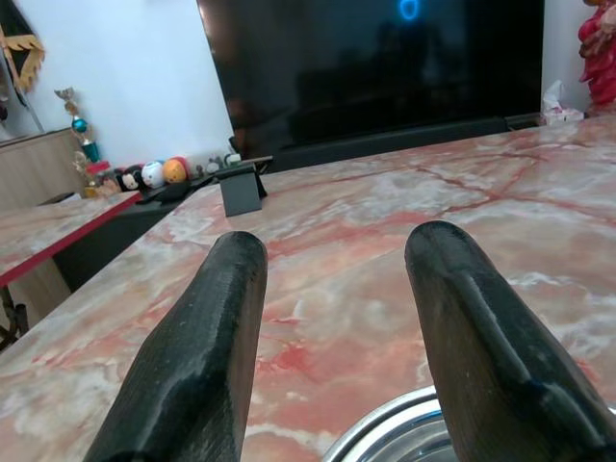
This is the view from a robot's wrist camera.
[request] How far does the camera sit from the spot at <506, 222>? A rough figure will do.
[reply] Its depth is about 44 centimeters.
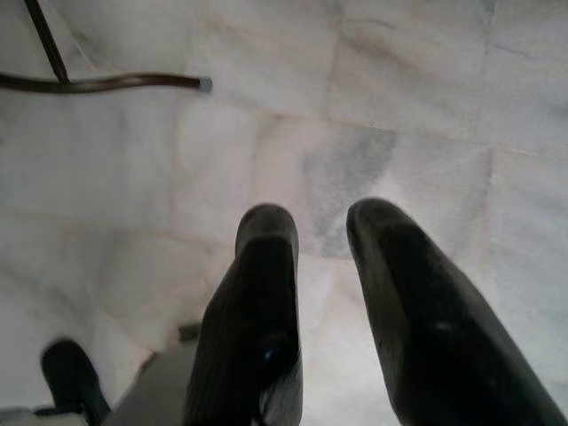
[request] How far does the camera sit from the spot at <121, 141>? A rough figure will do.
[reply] Its depth is about 67 centimeters.
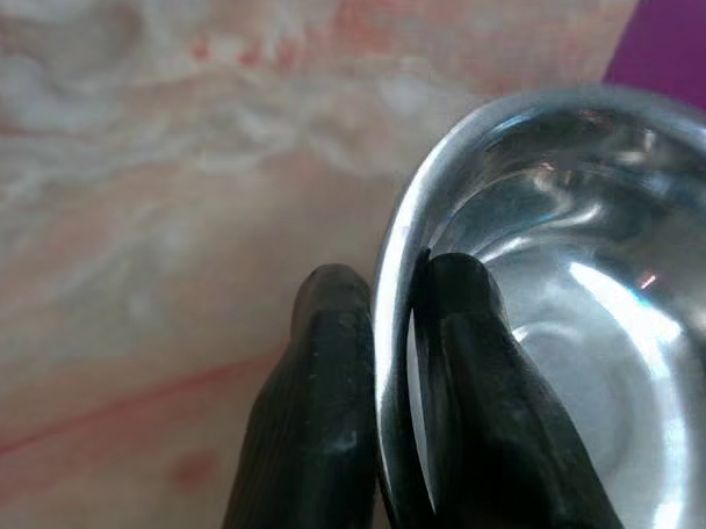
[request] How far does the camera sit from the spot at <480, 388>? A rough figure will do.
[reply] Its depth is about 6 centimeters.
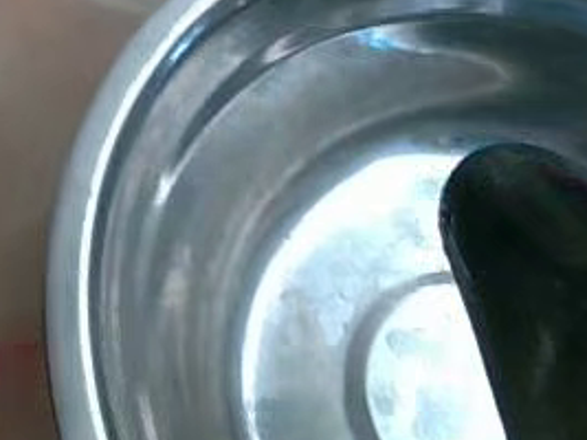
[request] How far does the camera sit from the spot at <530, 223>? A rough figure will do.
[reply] Its depth is about 9 centimeters.
